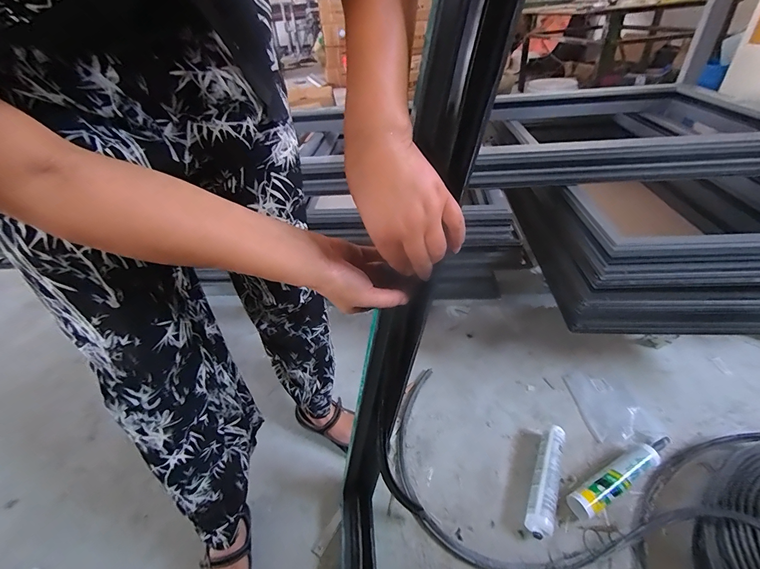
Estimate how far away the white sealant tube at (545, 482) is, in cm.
74.5
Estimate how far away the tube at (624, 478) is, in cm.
74.1
